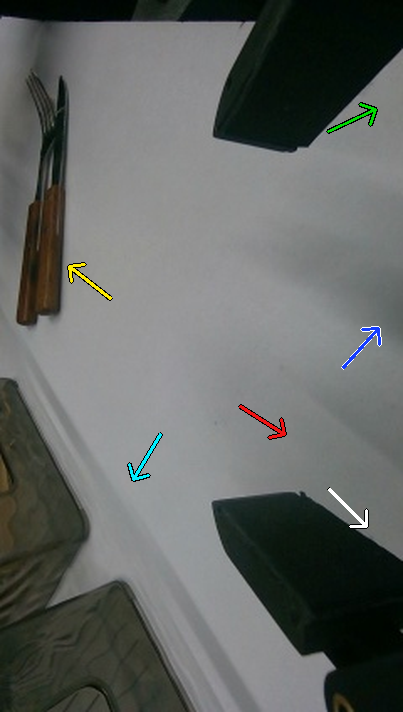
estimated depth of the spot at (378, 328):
12cm.
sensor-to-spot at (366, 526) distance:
12cm.
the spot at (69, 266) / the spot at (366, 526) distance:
24cm.
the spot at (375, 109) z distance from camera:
13cm.
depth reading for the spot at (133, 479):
19cm.
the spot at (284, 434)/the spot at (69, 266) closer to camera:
The spot at (284, 434).
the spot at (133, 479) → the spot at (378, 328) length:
14cm.
